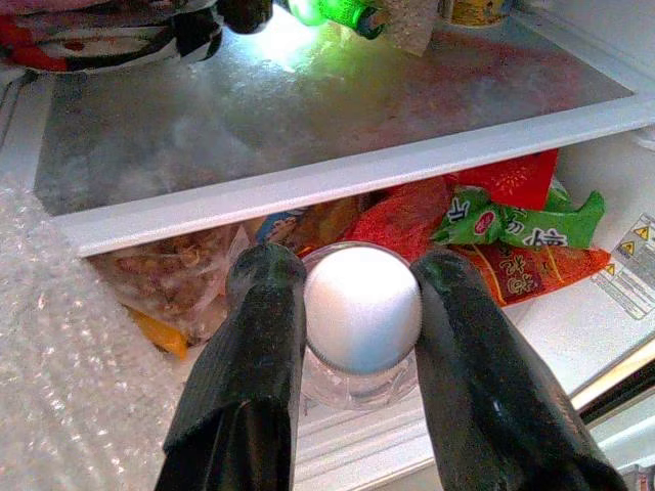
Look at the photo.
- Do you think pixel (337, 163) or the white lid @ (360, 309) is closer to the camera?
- the white lid @ (360, 309)
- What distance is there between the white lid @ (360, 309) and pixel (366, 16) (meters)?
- approx. 0.338 m
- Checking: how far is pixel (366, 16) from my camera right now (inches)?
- approx. 14.0 in
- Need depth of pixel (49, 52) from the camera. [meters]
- approx. 0.341 m
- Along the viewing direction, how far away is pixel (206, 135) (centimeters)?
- approx. 28.2 cm
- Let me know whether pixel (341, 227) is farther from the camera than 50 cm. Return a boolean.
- false
